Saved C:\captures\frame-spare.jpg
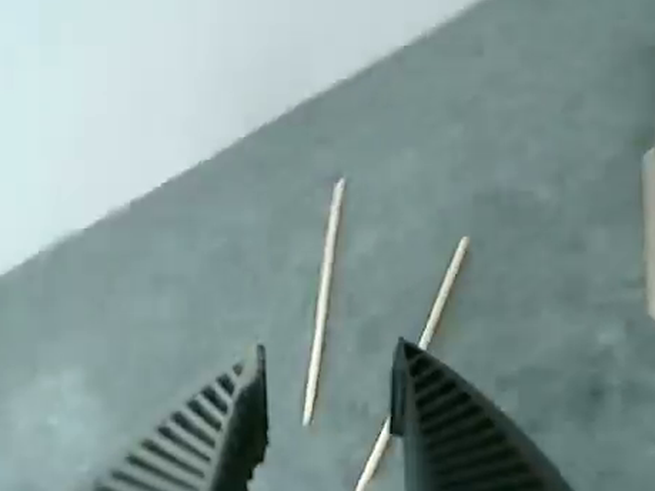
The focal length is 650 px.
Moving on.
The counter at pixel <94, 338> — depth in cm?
41.7 cm
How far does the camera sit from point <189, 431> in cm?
10.0 cm
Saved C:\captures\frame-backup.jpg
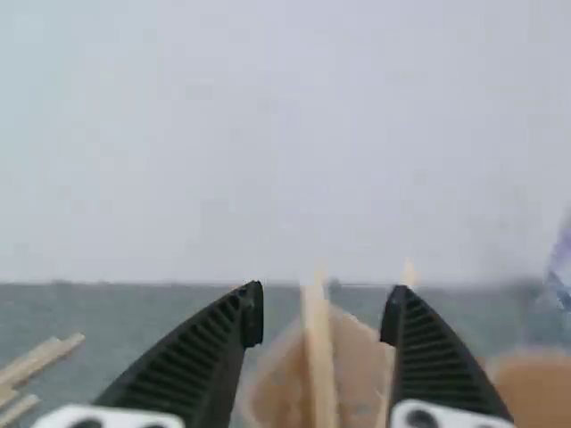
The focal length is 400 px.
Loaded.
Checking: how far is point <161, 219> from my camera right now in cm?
43.9 cm
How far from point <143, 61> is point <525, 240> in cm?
46.2 cm
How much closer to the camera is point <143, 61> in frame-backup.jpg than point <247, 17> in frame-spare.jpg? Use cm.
12.3 cm
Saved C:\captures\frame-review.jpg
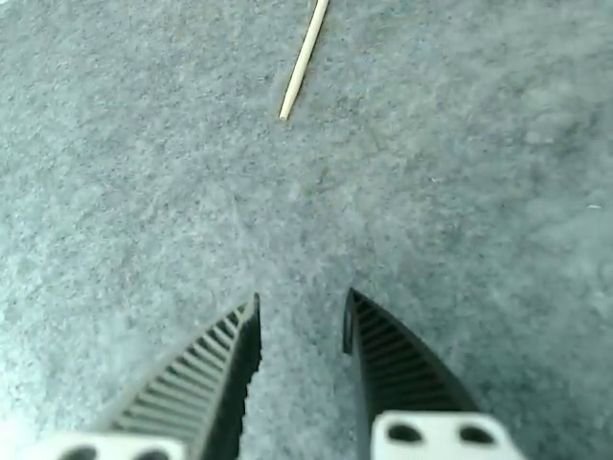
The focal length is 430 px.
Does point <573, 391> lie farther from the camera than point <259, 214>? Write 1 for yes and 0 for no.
0
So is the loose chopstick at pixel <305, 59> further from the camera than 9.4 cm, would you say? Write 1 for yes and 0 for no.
1
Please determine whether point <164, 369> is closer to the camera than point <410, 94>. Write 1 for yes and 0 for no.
1
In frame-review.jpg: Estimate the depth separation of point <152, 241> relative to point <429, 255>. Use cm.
3.5 cm
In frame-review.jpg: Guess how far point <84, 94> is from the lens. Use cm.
23.3 cm
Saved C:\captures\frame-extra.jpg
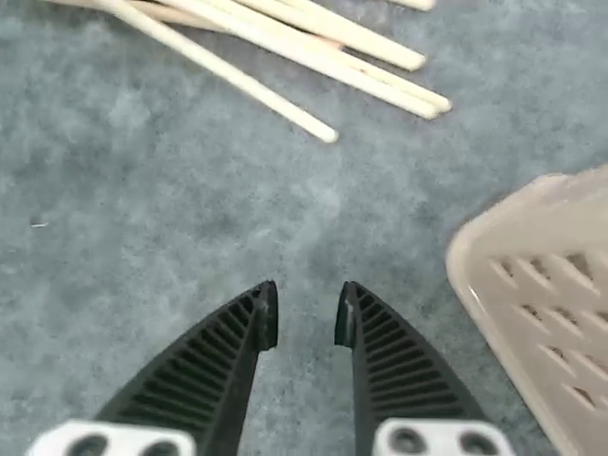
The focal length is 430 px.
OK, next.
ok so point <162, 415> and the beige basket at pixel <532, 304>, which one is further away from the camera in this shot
the beige basket at pixel <532, 304>
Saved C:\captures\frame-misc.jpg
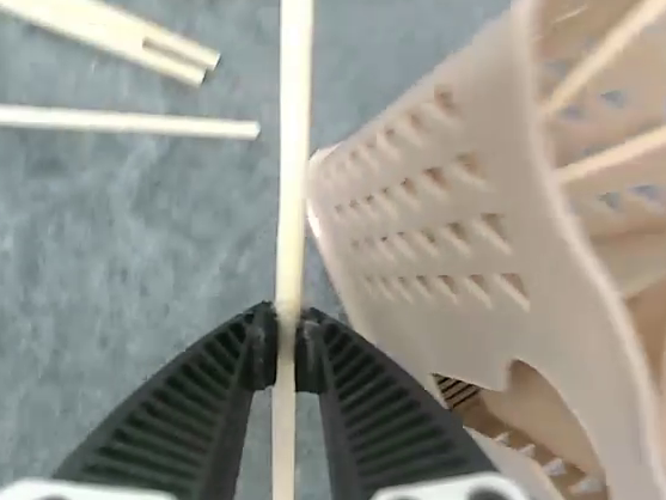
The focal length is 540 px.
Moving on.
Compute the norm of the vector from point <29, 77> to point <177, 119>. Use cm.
6.0 cm
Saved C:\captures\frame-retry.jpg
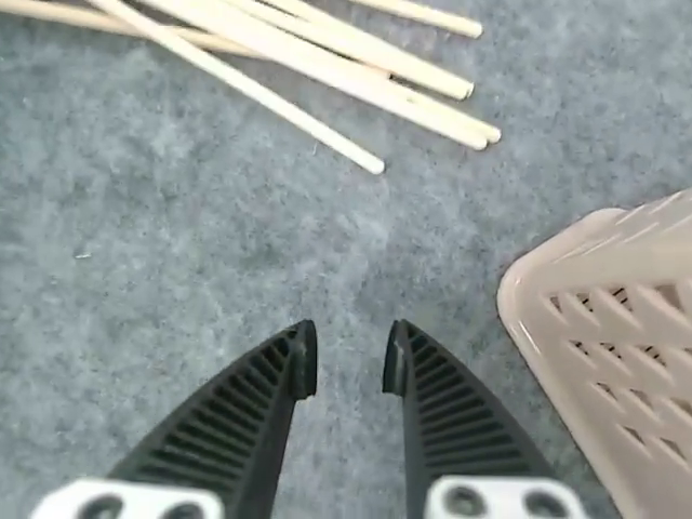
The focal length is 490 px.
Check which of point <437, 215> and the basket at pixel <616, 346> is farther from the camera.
point <437, 215>
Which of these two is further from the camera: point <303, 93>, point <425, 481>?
point <303, 93>
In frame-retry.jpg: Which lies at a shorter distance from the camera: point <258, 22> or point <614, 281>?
point <614, 281>
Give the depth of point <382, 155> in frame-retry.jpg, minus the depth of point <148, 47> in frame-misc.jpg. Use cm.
-4.2 cm
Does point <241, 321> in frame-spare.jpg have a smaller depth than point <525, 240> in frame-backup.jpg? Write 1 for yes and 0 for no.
1
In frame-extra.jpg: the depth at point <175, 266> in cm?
15.8 cm
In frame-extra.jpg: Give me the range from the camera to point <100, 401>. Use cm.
14.9 cm
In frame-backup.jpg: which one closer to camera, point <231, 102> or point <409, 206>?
point <231, 102>
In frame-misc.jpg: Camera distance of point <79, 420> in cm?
21.6 cm
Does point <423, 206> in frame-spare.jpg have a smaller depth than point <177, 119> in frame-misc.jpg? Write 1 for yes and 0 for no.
0
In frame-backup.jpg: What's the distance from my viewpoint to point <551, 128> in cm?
41.8 cm
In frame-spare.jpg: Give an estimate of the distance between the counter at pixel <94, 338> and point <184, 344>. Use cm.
6.3 cm
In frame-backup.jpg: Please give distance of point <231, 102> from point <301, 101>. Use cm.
6.7 cm
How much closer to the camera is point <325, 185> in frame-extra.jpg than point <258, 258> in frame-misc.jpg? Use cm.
7.7 cm
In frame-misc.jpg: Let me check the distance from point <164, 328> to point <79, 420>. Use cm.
4.7 cm
